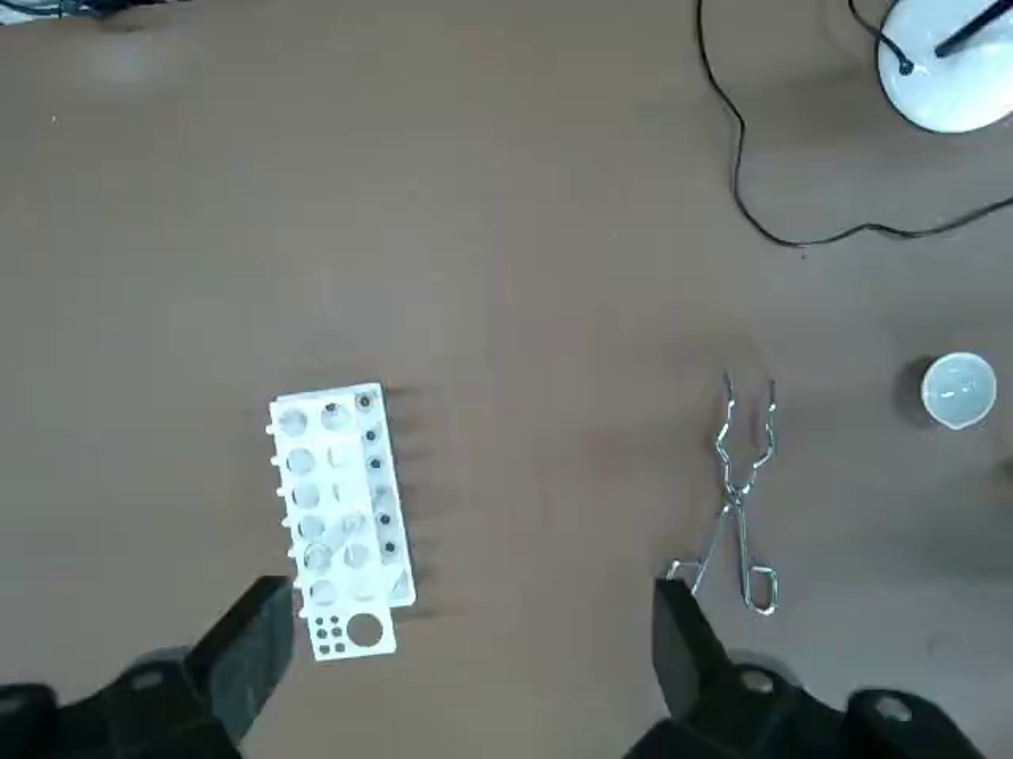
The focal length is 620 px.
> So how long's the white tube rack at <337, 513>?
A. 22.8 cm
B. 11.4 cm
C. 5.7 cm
A. 22.8 cm
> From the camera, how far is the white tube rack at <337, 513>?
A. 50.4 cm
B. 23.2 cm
A. 50.4 cm
